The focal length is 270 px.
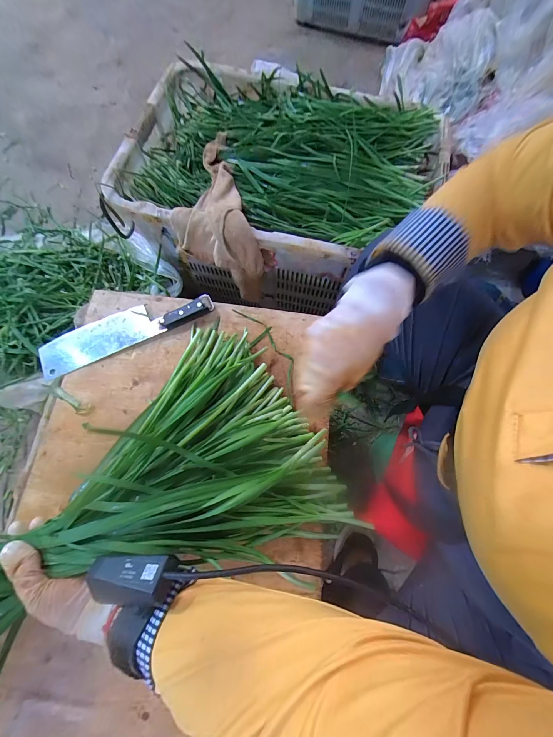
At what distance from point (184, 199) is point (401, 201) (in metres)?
0.46

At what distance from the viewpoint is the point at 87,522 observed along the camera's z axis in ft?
0.91

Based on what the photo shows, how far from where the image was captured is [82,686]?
31.2 centimetres

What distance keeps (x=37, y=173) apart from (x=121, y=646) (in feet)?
4.76

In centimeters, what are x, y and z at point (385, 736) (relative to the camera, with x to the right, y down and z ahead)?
(4.8, 16.0, 11.5)

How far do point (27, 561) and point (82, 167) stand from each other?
137.7cm

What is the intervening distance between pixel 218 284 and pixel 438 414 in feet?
2.03

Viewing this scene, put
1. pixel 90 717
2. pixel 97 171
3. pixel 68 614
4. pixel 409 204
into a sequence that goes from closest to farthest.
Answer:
pixel 68 614
pixel 90 717
pixel 409 204
pixel 97 171

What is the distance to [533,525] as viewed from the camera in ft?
0.46

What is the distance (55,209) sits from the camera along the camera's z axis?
0.97 metres

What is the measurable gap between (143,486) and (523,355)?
36.3 centimetres

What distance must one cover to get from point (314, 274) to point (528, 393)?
1.641 feet

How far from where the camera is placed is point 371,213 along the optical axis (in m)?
0.59

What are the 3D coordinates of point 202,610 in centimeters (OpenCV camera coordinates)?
(-5.7, 18.8, 21.0)

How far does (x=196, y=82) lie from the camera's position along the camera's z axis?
2.147 ft

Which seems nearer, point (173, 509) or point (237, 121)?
point (173, 509)

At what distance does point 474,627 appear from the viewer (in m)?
0.28

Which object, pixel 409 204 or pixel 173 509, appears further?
pixel 409 204

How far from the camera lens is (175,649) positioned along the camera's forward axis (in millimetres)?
195

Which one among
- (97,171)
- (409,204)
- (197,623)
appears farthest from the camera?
(97,171)

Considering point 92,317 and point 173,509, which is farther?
point 92,317

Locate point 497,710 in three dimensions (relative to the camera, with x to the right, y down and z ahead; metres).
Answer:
(0.093, 0.144, 0.110)

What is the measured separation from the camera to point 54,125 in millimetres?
1147
